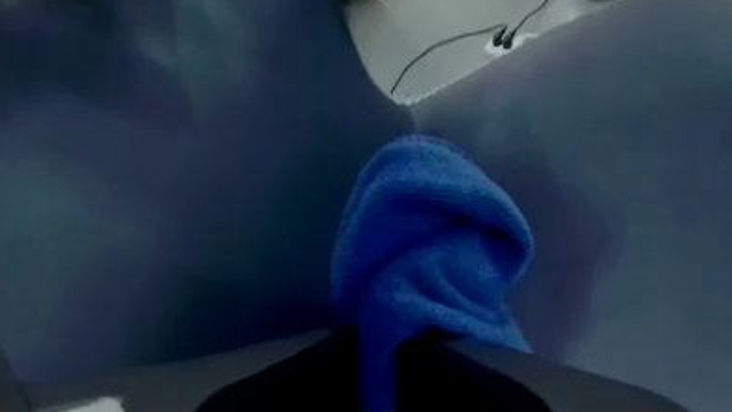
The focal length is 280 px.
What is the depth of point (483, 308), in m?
0.076
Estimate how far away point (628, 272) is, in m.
0.148
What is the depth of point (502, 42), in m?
0.810
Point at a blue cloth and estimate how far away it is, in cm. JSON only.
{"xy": [431, 250], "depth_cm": 7.6}
